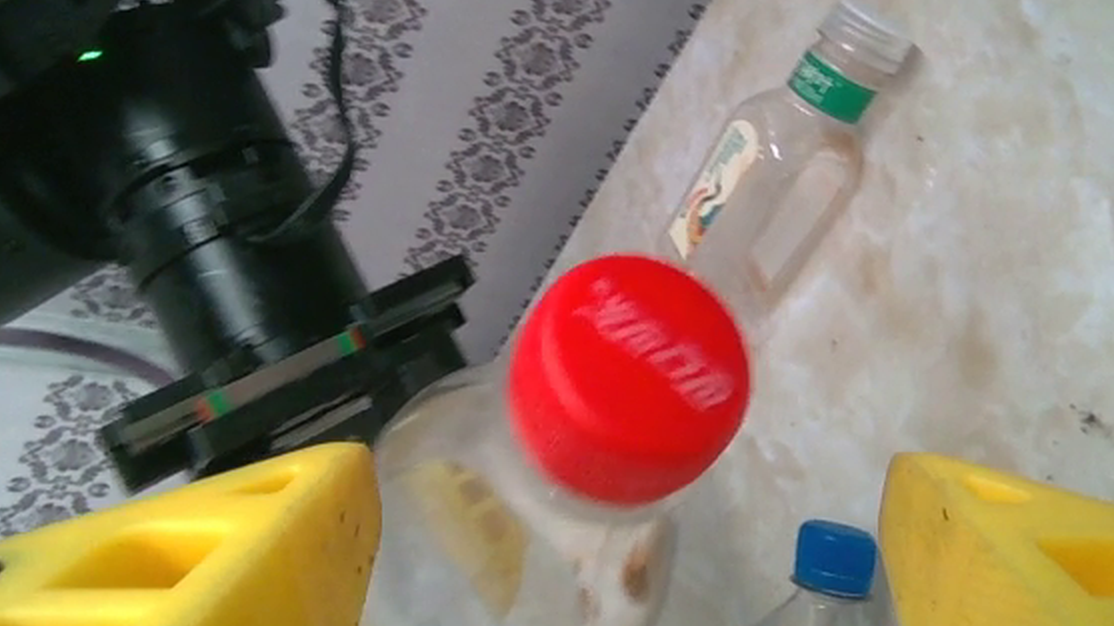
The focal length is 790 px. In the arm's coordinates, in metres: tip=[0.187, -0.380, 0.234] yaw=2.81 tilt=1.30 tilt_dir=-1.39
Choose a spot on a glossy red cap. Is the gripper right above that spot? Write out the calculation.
Glossy red cap: at (629, 379)
Where the gripper would land: (631, 489)
Gap right in the picture ≈ 0.007 m
Gap up in the picture ≈ 0.011 m
Picture right, in the arm's axes = (cos(yaw), sin(yaw)) = (cos(2.81), sin(2.81)) = (-0.946, 0.326)
Picture up, in the arm's axes = (-sin(yaw), cos(yaw)) = (-0.326, -0.946)
Move = gap right * picture right + gap up * picture up = 0.007 * (-0.946, 0.326) + 0.011 * (-0.326, -0.946) = (-0.010, -0.008) m
Target = tip + move = (0.187, -0.380) + (-0.010, -0.008) = (0.177, -0.388) m
Length of the move = sqrt((-0.010)^2 + (-0.008)^2) = 0.013 m
Lined up (within 0.02 m)? 0.013 < 0.02, so yes
